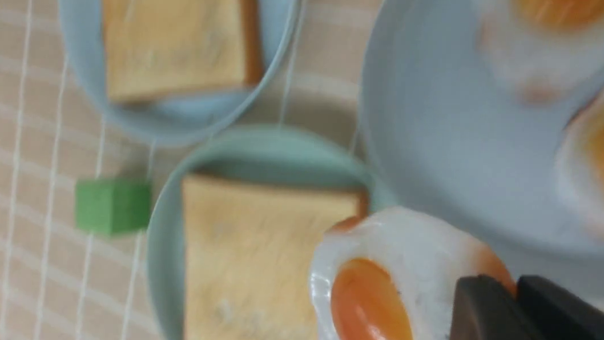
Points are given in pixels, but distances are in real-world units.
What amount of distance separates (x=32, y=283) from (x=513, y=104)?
15.95 inches

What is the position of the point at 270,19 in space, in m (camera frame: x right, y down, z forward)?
(-0.018, -0.088, 0.308)

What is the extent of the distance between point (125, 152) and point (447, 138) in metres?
0.233

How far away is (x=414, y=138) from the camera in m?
0.270

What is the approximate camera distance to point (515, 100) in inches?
9.76

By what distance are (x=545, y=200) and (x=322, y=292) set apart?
149mm

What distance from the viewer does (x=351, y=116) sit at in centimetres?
29.1

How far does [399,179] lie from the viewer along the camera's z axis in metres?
0.264

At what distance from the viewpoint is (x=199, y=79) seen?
0.318 meters

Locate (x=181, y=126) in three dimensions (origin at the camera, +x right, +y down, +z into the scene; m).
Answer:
(-0.080, -0.029, 0.344)

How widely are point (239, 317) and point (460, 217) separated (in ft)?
0.469

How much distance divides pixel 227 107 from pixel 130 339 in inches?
7.72

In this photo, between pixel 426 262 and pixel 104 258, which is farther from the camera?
pixel 104 258

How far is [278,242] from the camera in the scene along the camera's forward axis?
28.9 centimetres

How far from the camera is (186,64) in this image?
32.2 cm

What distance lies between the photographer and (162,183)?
0.362 meters

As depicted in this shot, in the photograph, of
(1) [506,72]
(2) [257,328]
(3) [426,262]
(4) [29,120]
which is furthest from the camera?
(4) [29,120]

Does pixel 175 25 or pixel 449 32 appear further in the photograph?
pixel 175 25

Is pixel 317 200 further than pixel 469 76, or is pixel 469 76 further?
pixel 317 200

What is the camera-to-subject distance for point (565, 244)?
238 mm

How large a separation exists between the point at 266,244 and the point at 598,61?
18.6 cm

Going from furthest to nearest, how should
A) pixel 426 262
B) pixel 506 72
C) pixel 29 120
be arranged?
pixel 29 120 > pixel 506 72 > pixel 426 262

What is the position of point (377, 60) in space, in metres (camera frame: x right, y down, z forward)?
(0.039, -0.056, 0.268)
